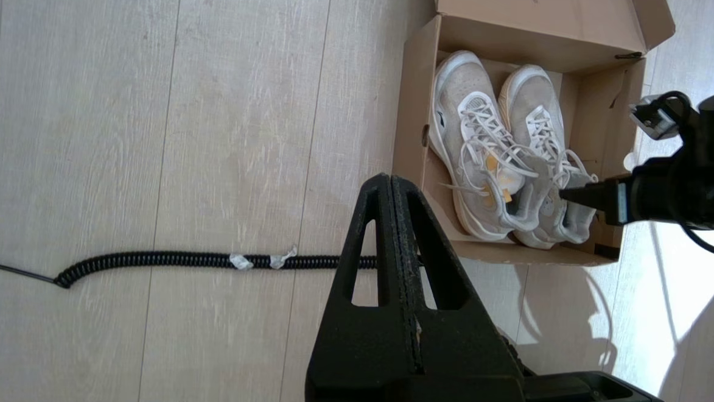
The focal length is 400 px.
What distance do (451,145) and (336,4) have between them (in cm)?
27.1

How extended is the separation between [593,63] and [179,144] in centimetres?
64.8

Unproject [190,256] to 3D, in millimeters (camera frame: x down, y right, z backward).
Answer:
(81, -245, -578)

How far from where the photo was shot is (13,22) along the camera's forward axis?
513 millimetres

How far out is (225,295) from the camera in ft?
1.970

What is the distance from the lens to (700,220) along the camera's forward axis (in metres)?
0.405

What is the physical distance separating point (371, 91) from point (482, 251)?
0.295 meters

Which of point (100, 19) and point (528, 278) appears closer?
point (100, 19)

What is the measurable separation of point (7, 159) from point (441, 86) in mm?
602

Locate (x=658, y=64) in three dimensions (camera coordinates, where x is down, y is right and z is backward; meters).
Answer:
(-0.250, 0.551, -0.746)

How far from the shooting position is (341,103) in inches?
24.28

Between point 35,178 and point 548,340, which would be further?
point 548,340

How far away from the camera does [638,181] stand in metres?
0.451

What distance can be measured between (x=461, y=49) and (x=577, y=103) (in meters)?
0.249

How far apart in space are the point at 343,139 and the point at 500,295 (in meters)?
0.385

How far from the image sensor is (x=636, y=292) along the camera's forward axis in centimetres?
76.9

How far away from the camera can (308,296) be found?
2.056 feet

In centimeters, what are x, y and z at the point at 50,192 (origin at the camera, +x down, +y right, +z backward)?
(-1.1, -42.2, -54.1)

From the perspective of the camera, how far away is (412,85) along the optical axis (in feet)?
1.916

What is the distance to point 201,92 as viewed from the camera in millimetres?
572
